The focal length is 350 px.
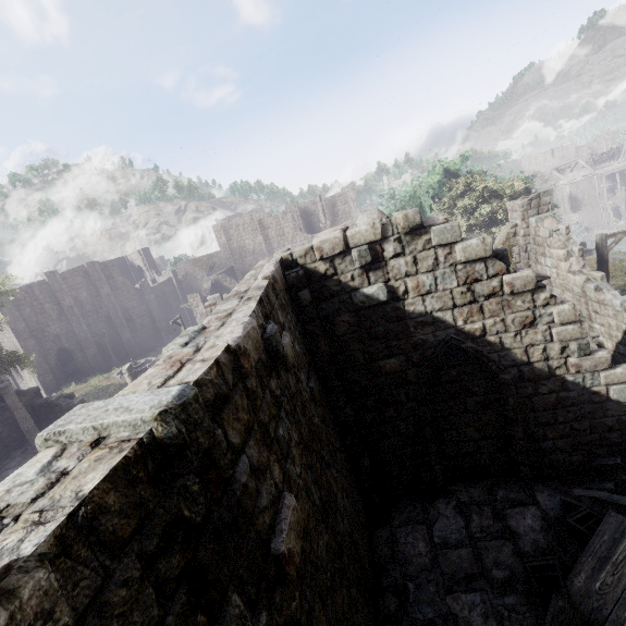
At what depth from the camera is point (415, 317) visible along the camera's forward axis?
7.35 m

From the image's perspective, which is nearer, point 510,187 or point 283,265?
point 283,265

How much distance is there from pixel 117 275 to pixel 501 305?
150 ft

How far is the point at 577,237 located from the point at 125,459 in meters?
61.1

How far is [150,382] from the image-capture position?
240 centimetres

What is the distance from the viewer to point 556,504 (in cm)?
776

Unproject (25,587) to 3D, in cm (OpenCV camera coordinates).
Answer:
(-79, 76, 94)

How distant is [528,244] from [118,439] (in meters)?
17.9

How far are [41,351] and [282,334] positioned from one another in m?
42.2

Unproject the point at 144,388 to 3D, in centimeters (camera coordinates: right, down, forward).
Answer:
(-114, 50, 232)

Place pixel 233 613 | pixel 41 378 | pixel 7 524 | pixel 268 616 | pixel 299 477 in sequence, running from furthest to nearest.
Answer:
pixel 41 378
pixel 299 477
pixel 268 616
pixel 233 613
pixel 7 524

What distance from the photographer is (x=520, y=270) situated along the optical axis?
7070 millimetres

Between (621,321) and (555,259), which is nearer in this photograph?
(621,321)

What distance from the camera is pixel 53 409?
2058 cm

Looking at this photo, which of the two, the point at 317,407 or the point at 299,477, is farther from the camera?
the point at 317,407

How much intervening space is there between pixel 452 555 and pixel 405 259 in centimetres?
633

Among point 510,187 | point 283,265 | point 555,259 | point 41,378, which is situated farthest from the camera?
point 41,378

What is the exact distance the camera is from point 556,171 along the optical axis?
7614 cm

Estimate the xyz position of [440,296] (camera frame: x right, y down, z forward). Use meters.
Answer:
(2.60, -0.34, 7.19)

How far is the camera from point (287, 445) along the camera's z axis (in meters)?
3.86

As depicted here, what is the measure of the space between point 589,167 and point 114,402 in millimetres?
94071

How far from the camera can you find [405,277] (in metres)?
7.10

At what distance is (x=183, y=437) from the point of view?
1.77 m
